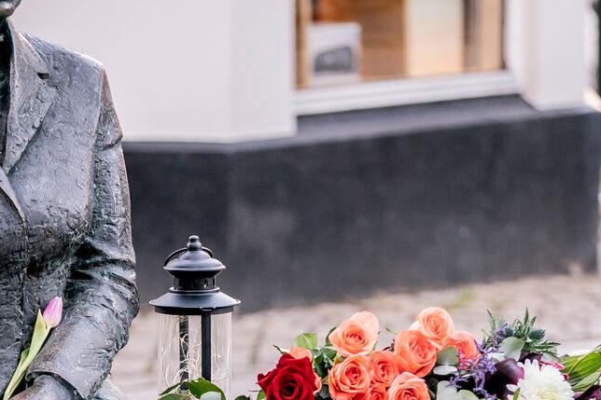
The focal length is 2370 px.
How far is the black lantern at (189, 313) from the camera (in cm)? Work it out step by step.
Opposite edges: (195, 235), (191, 379)
Physical size: about 34.4 cm
Size in pixels = sqrt((195 - 191)^2 + (379 - 235)^2) = 144 px
Distance from the camera = focal length * physical size / size in pixels = 2370 * 34.4 / 144 = 566.2 cm
